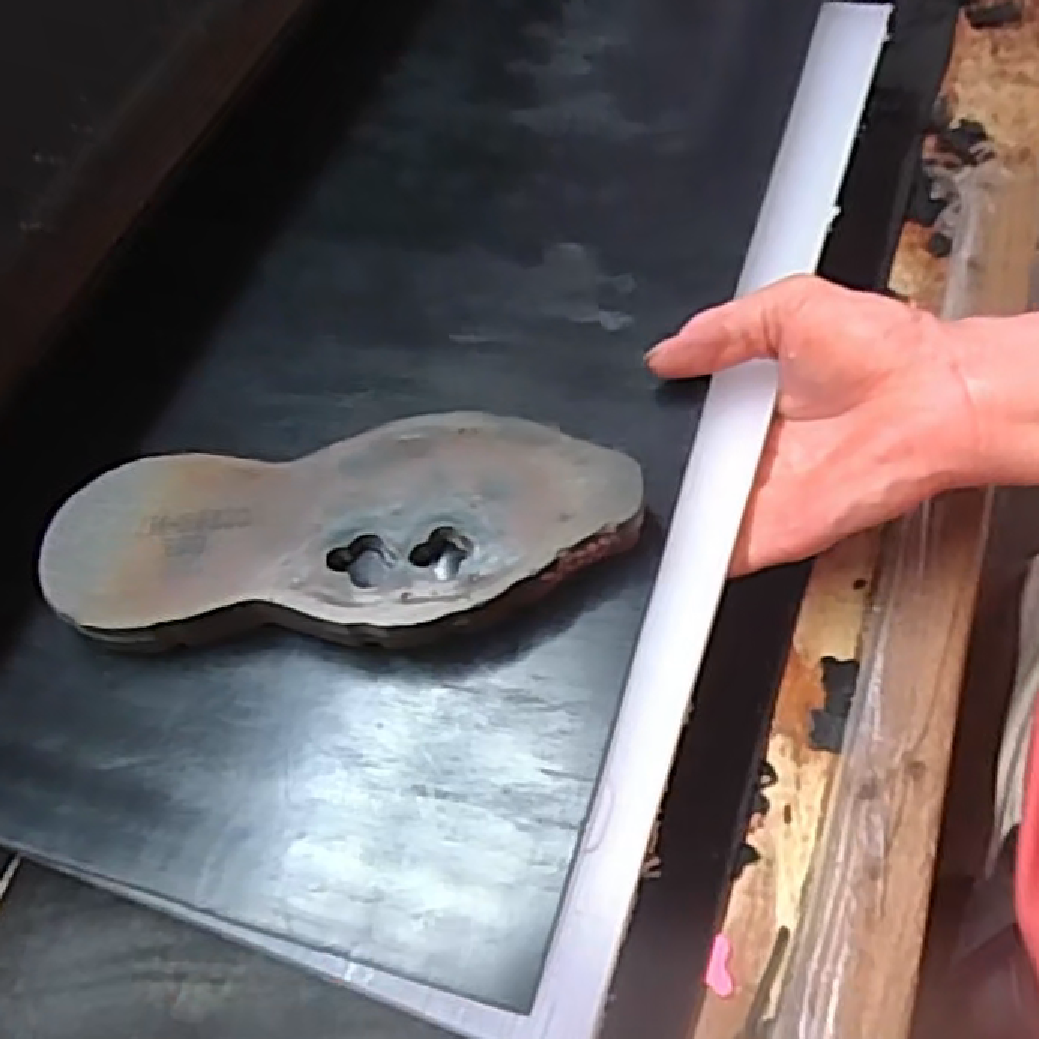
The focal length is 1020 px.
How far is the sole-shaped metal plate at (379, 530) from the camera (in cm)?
35.3
